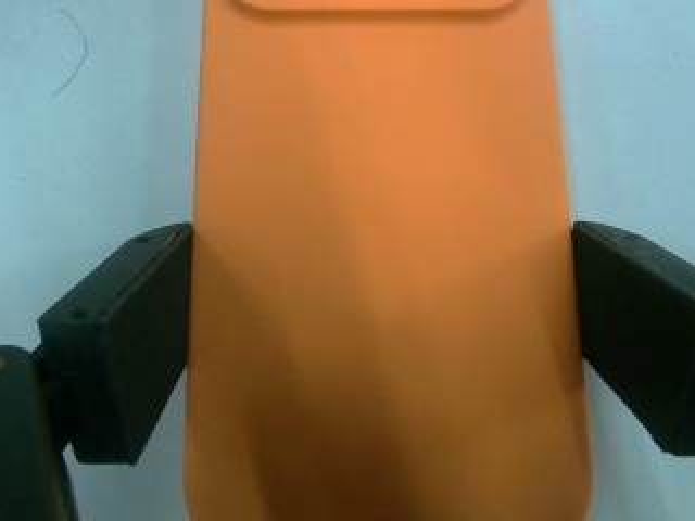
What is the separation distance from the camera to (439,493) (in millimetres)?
79

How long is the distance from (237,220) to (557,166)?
0.199 feet

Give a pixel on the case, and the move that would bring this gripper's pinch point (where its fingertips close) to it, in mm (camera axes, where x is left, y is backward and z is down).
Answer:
(381, 270), offset (3, 28, -5)

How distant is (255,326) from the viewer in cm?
8.3

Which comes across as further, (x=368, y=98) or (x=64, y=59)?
(x=64, y=59)

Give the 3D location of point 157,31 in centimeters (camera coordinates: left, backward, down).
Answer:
(4.6, -11.3, -5.5)

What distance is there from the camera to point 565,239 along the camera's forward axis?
87 mm

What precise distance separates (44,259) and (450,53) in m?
0.10

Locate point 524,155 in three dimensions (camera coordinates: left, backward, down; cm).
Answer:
(-3.3, -8.9, -2.0)

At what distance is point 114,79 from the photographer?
0.362 feet

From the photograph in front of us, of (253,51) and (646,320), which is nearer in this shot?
(646,320)

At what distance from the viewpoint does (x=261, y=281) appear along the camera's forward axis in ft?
0.28

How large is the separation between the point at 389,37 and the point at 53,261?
3.37 inches

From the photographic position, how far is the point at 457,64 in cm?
9.1

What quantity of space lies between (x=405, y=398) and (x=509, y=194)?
0.04m

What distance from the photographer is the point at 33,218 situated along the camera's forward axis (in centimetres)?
10.4

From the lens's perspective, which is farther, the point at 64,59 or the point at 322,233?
the point at 64,59

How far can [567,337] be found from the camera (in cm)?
8.4
